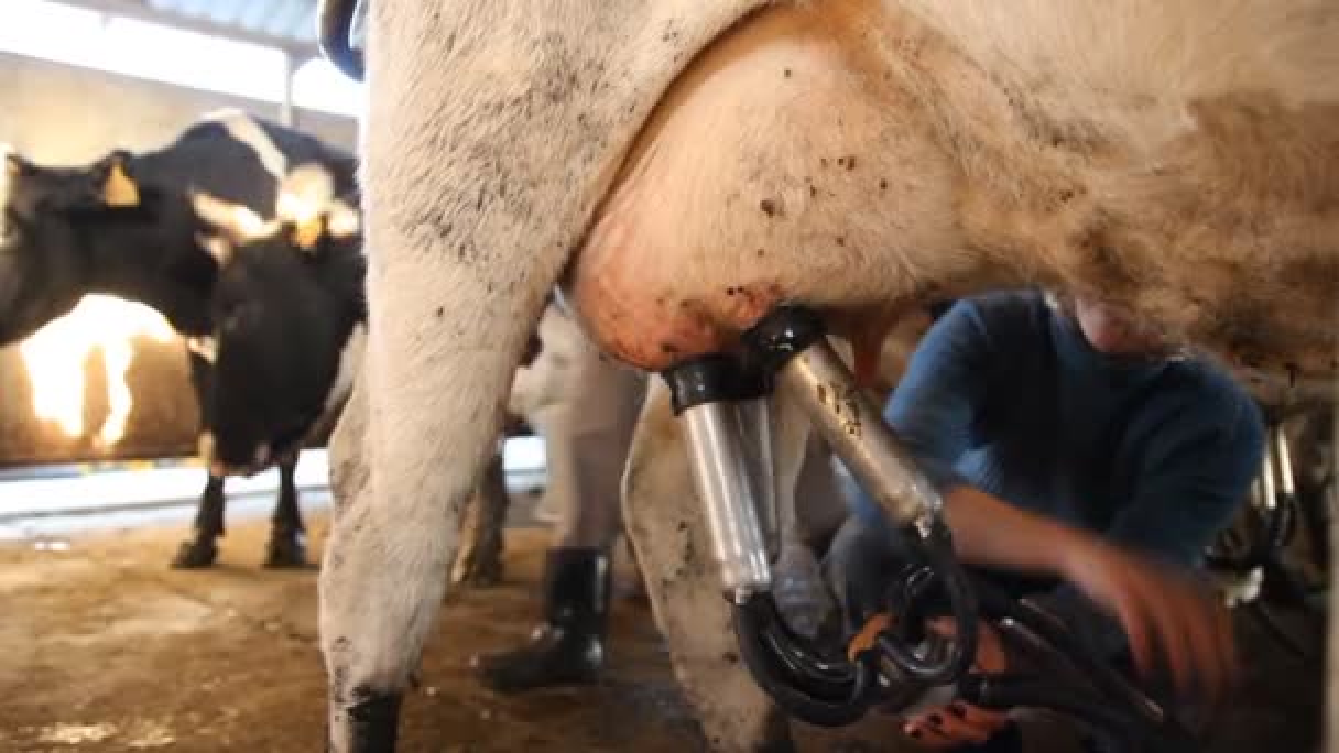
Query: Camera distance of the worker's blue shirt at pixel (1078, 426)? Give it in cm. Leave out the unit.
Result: 181.1
